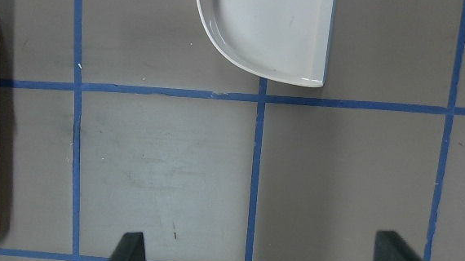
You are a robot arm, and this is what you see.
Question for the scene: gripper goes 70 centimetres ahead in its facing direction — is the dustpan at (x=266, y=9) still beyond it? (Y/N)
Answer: N
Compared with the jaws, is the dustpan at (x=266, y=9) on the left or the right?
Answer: right
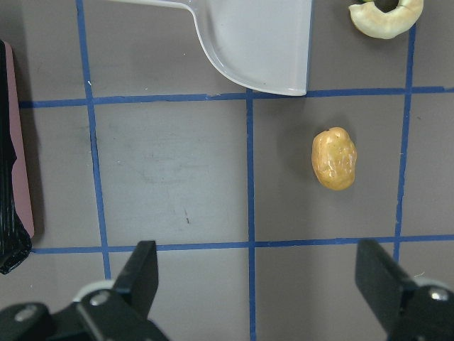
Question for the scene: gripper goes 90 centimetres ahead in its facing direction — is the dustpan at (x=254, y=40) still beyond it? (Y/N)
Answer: N
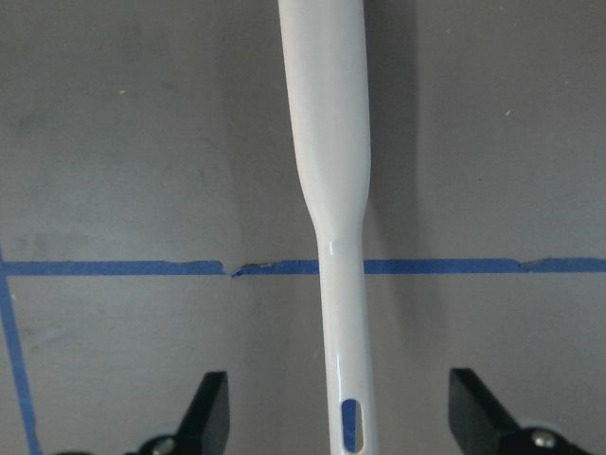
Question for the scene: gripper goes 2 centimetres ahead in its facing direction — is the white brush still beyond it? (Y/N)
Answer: Y
